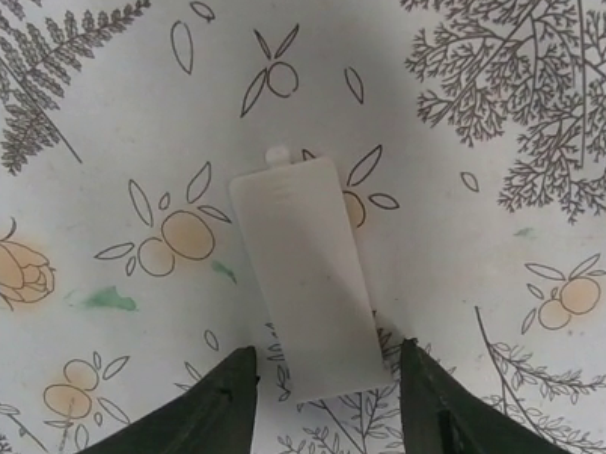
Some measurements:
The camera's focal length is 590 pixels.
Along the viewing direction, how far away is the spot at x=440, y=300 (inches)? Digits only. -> 6
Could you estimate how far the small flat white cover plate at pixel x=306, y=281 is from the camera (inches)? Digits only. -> 6
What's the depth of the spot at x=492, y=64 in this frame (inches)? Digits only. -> 5
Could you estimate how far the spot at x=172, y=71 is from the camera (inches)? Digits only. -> 5
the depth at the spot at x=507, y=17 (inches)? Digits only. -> 5
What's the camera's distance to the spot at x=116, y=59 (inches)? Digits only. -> 5
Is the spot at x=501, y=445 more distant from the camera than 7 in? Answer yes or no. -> no
